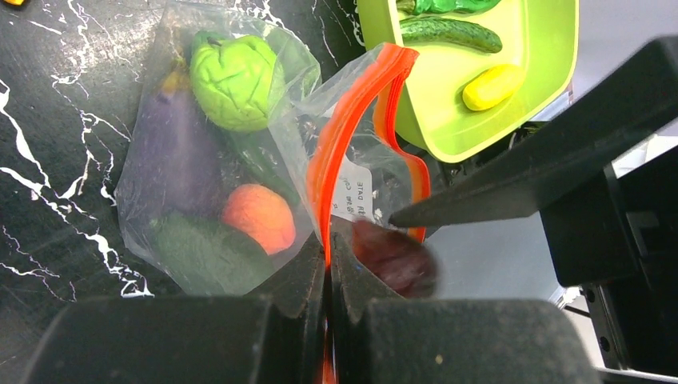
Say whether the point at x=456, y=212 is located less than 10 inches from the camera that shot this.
Yes
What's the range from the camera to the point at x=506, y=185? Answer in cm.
Approx. 13.7 centimeters
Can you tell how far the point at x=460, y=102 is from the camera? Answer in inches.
Approx. 19.8 inches
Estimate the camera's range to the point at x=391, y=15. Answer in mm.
Approx. 322 millimeters
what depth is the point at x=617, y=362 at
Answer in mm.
Approx. 141 millimeters
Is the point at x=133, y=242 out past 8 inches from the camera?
Yes
